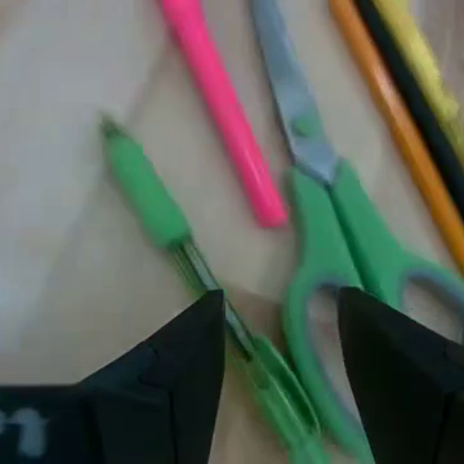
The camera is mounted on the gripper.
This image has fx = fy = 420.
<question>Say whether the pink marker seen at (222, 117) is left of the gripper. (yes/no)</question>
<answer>yes</answer>
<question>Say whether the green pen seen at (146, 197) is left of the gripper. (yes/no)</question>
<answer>yes</answer>
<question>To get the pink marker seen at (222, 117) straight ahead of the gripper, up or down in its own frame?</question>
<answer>You'd move up.</answer>
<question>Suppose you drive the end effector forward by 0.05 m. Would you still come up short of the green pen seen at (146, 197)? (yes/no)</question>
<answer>no</answer>
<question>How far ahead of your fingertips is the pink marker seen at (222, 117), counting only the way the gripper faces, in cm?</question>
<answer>About 4.6 cm, forward only.</answer>
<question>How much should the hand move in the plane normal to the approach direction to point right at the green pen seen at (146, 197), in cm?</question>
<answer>Go 4.0 cm left and 2.4 cm up.</answer>
